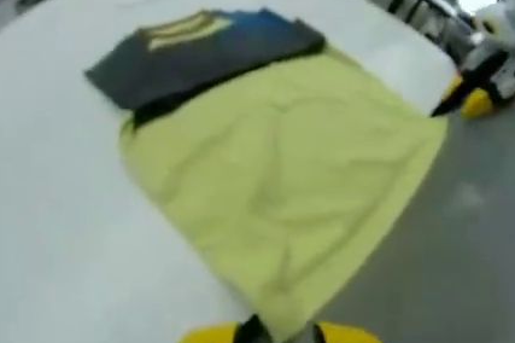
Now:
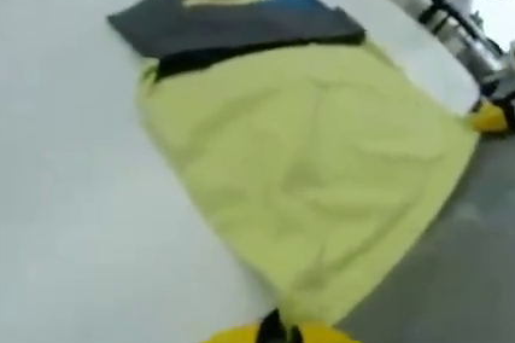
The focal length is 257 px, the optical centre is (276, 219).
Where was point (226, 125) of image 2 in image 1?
[197, 162]
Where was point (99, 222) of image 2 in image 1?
[104, 261]
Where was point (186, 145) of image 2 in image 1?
[166, 186]
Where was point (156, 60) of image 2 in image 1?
[131, 112]
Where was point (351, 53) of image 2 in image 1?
[313, 64]
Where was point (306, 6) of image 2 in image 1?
[266, 25]
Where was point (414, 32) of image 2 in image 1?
[382, 24]
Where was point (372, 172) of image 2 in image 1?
[338, 179]
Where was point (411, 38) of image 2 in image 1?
[379, 31]
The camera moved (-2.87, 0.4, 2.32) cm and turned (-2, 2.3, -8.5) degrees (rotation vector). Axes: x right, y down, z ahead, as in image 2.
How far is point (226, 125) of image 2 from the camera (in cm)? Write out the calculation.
Same point in image 1: (197, 162)
Lens distortion: too large to triangulate
Depth by eye ≈ 17.6 cm
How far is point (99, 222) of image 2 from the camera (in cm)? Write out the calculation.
Same point in image 1: (104, 261)
Lens distortion: too large to triangulate
Depth by eye ≈ 12.9 cm
